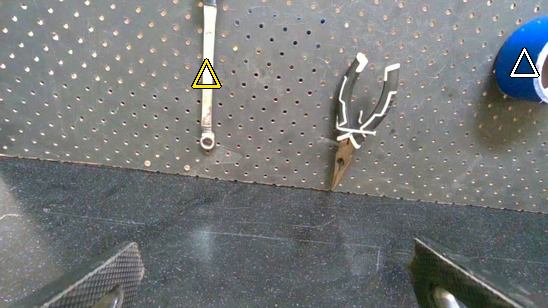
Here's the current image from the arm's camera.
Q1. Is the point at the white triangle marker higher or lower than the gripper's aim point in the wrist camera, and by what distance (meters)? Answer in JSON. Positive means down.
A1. {"down_m": -0.034}

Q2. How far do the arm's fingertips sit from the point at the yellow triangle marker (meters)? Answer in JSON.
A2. {"estimate_m": 0.263}

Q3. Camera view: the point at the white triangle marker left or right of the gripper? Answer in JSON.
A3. {"estimate": "right"}

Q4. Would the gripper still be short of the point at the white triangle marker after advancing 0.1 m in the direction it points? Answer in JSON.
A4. {"estimate": true}

